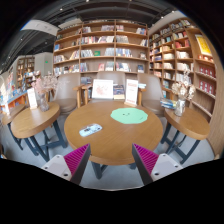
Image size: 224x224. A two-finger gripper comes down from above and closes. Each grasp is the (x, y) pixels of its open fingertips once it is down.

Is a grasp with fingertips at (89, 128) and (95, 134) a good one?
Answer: No

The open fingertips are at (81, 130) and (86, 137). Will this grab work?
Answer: Yes

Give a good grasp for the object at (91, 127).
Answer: [[83, 128], [91, 137]]

